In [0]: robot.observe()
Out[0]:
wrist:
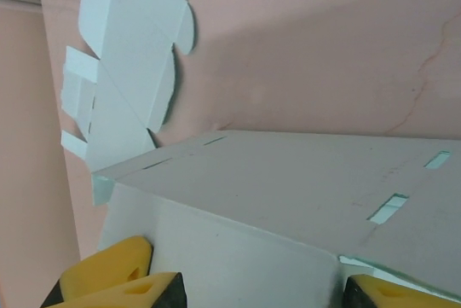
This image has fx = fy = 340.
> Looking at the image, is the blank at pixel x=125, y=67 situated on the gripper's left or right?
Left, as far as I can tell.
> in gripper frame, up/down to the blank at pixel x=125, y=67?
Moving 0.5 cm up aligns it.
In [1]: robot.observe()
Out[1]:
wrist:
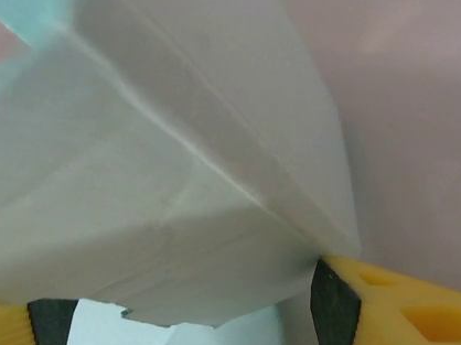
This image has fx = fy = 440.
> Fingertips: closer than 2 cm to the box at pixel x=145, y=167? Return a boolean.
false
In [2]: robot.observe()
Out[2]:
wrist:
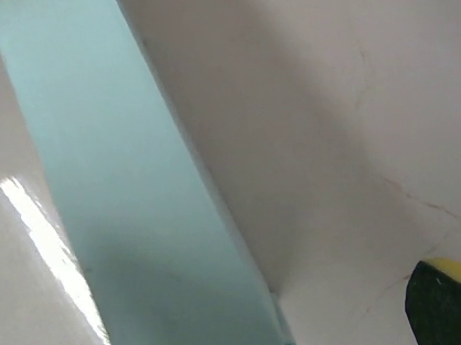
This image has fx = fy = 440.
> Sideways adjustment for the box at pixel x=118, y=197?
2.1 cm to the left to line up with the box at pixel x=118, y=197.
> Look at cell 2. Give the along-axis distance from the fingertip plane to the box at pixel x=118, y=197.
Around 2.8 cm forward.
